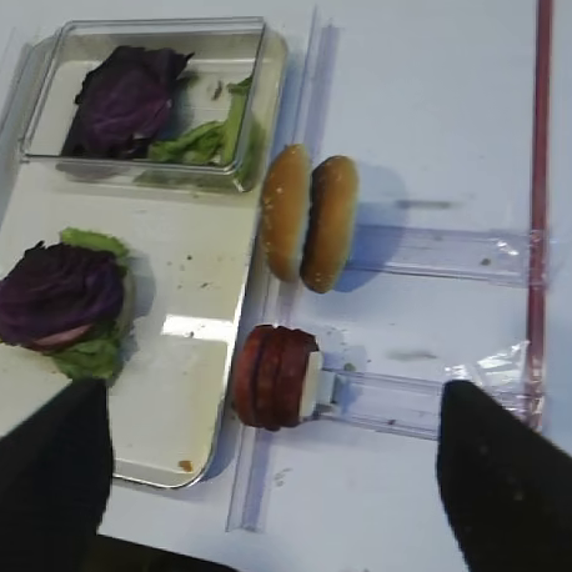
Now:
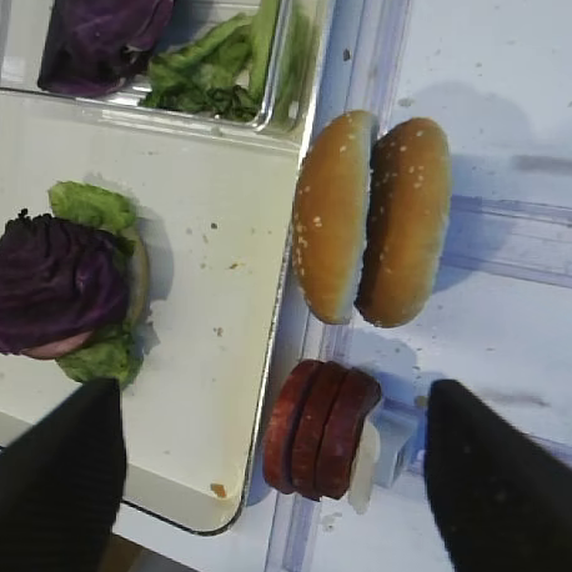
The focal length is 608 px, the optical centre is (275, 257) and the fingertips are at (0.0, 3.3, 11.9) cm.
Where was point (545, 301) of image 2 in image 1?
[424, 287]
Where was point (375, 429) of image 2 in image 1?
[317, 362]
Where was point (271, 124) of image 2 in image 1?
[237, 177]
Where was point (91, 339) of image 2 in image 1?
[90, 332]
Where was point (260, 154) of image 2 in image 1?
[226, 207]
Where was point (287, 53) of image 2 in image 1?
[249, 137]
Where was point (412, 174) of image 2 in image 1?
[336, 175]
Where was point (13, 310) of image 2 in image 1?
[31, 304]
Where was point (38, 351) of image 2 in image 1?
[43, 341]
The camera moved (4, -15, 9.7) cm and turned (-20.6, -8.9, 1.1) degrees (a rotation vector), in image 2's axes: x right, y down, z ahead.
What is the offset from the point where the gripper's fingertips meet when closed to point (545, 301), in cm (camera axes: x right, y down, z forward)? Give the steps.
Same point in image 1: (424, 287)
Lens distortion: small
Corrected for the turn = (424, 287) rotated by (20.6, 8.9, -1.1) degrees = (539, 53)
Disparity in y = 53 - 301 = -248 px
Pixels from centre = 53 - 257 = -204 px
Depth = (focal length × move down - pixels from centre × move ahead) / disparity = (608 × (-15) - (-204) × 9.7) / (-248) = (-9120 - (-1978.8)) / (-248) = -7141.2 / (-248) = 28.8 cm
Right of the camera = (x - centre x) × depth / focal length = (545 - 275) × 28.8 / 608 = 12.8 cm
Down from the camera = (y - centre y) × depth / focal length = (301 - 257) × 28.8 / 608 = 2.1 cm
Offset = (right, down, depth) - fingertips = (12.8, 2.1, 28.8) - (0.0, 3.3, 11.9) = (12.8, -1.2, 16.9) cm
If I closed now, would that point be between the fingertips? no
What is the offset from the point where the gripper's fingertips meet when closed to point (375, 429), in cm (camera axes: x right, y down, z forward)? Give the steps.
Same point in image 1: (317, 362)
Lens distortion: small
Corrected for the turn = (317, 362) rotated by (20.6, 8.9, -1.1) degrees = (415, 139)
Disparity in y = 139 - 429 = -290 px
Pixels from centre = 139 - 257 = -118 px
Depth = (focal length × move down - pixels from centre × move ahead) / disparity = (608 × (-15) - (-118) × 9.7) / (-290) = (-9120 - (-1144.6)) / (-290) = -7975.4 / (-290) = 27.5 cm
Right of the camera = (x - centre x) × depth / focal length = (375 - 275) × 27.5 / 608 = 4.5 cm
Down from the camera = (y - centre y) × depth / focal length = (429 - 257) × 27.5 / 608 = 7.8 cm
Offset = (right, down, depth) - fingertips = (4.5, 7.8, 27.5) - (0.0, 3.3, 11.9) = (4.5, 4.5, 15.6) cm
If I closed now, would that point be between the fingertips? no
